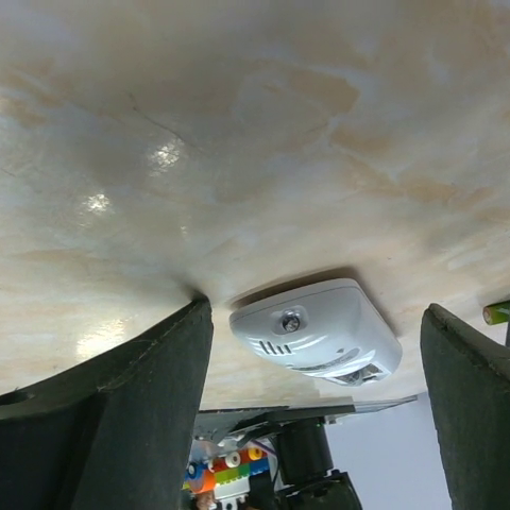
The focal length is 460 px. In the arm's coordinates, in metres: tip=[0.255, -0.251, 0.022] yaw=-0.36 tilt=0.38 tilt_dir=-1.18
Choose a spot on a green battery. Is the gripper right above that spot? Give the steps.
Green battery: pixel (496, 312)
Going straight down, the gripper lands at: (311, 314)
Error right in the image ≈ 0.103 m
Error up in the image ≈ -0.093 m
Image right, in the arm's axes = (cos(yaw), sin(yaw)) = (cos(-0.36), sin(-0.36)) = (0.936, -0.352)
Image up, in the arm's axes = (-sin(yaw), cos(yaw)) = (0.352, 0.936)
Move = error right × image right + error up × image up = 0.103 × (0.936, -0.352) + (-0.093) × (0.352, 0.936) = (0.064, -0.123) m
Target = tip + move = (0.255, -0.251) + (0.064, -0.123) = (0.319, -0.374) m
Distance to move = √(0.064² + (-0.123)²) = 0.139 m
Lined up (within 0.02 m)? 0.139 ≥ 0.02, so no
